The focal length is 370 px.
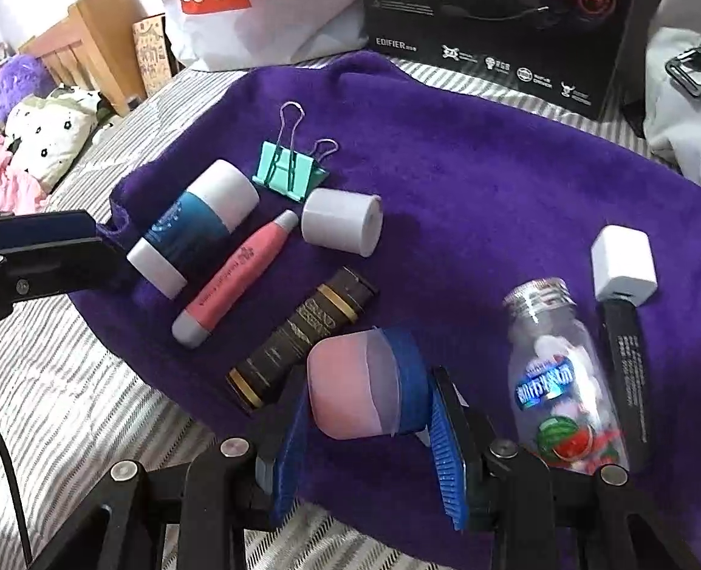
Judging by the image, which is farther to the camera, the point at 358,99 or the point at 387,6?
the point at 387,6

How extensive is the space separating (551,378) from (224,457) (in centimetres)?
10.4

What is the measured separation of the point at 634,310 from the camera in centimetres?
13.4

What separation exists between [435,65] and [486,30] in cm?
6.4

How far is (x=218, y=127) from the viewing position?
22.9 centimetres

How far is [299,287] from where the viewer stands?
180 mm

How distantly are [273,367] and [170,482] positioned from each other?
0.083m

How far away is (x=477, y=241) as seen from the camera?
0.176 metres

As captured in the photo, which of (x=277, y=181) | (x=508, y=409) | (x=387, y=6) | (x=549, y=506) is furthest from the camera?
(x=387, y=6)

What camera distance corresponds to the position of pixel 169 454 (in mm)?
153

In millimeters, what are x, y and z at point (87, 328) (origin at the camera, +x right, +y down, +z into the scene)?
(-172, 28, 199)

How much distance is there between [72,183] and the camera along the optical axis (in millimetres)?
293

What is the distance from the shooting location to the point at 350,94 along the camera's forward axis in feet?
0.713

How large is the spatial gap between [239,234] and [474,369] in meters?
0.143

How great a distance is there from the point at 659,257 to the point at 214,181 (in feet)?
0.794

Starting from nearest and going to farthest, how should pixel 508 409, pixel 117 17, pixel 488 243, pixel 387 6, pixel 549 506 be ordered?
1. pixel 549 506
2. pixel 508 409
3. pixel 488 243
4. pixel 387 6
5. pixel 117 17

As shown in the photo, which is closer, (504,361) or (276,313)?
(504,361)

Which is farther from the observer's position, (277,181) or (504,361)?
(277,181)

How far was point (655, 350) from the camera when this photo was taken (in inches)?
5.16

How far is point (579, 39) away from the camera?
175 mm

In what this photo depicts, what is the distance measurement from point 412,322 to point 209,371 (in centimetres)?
9.7

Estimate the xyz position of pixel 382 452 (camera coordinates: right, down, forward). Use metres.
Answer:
(0.012, 0.066, 0.138)

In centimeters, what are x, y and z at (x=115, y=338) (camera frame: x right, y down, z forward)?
(-11.3, 2.5, 15.2)
